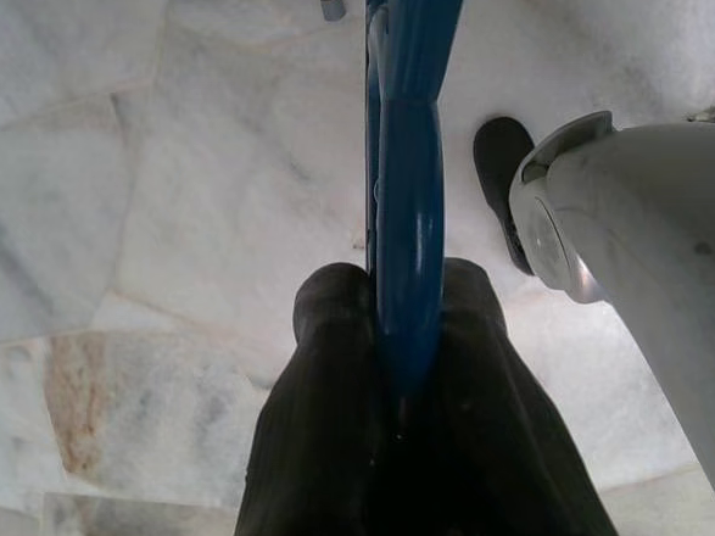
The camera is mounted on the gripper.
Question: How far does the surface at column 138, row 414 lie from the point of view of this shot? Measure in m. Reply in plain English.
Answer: Roughly 0.778 m.

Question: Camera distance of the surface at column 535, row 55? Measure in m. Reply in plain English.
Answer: Maybe 0.547 m.

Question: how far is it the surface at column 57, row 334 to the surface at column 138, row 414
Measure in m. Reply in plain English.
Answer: Estimated: 0.179 m.

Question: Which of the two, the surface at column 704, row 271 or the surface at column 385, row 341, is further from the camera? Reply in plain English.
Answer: The more distant is the surface at column 704, row 271.

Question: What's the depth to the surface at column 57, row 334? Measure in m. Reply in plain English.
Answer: Somewhere near 0.760 m.

